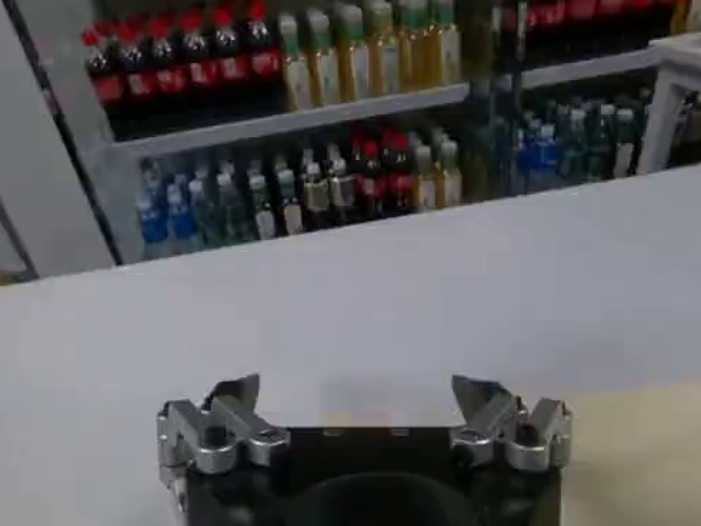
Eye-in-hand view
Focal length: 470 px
pixel <167, 296> to pixel <90, 182> dist (m): 0.801
pixel <167, 296> depth from viewpoint (m): 0.386
pixel <97, 92> depth (from camera) (m): 1.031
less depth (pixel <176, 340> vs pixel <90, 182>): pixel <176, 340>
camera depth of pixel <294, 92> (m): 1.104
camera depth of pixel <259, 102> (m): 1.123
pixel <93, 113> distance from viewpoint (m): 1.056
